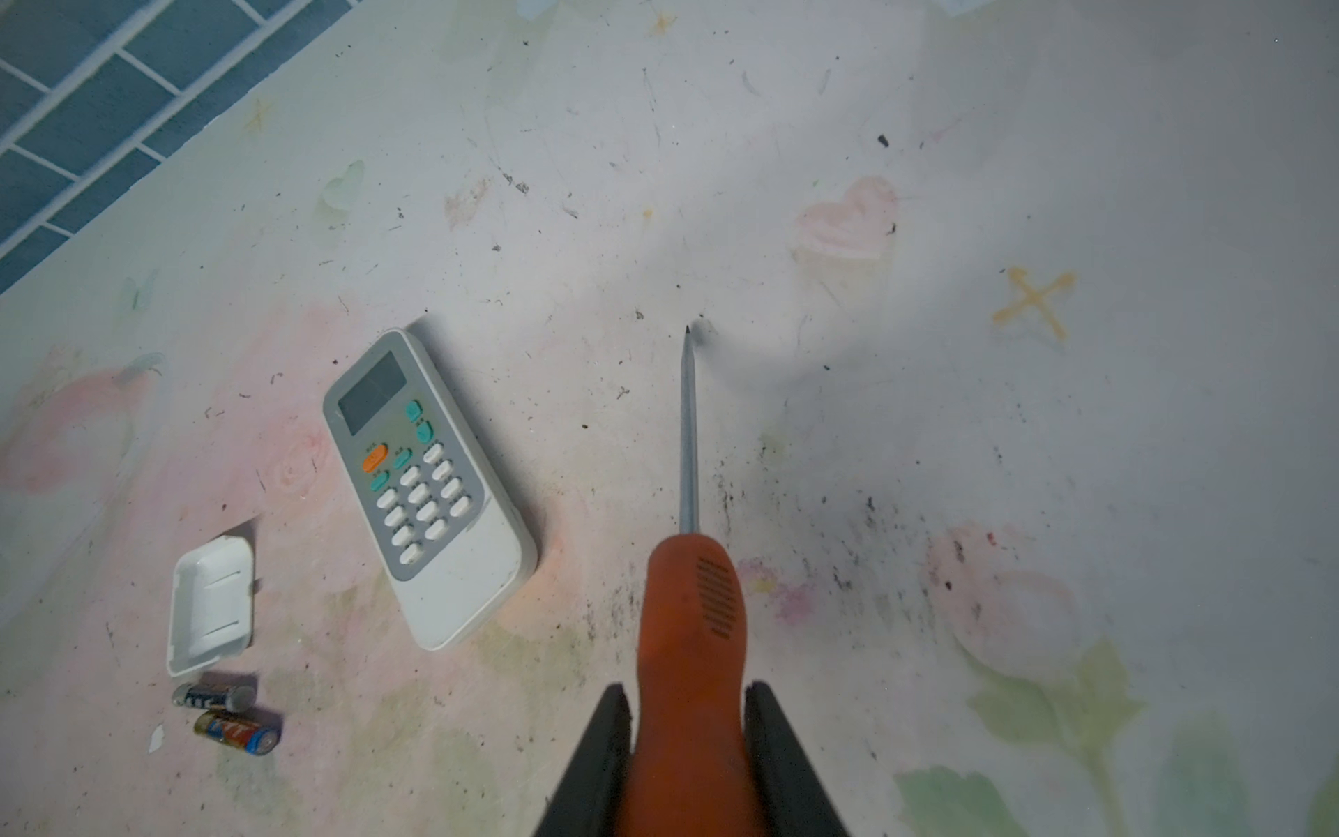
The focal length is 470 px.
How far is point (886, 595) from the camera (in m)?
0.147
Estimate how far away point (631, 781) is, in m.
0.069
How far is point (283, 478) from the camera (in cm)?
24.6
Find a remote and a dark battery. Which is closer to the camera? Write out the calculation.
Remote: at (453, 538), depth: about 18.5 cm
Dark battery: at (234, 730), depth: about 20.7 cm
Depths: 18.5 < 20.7
Answer: remote
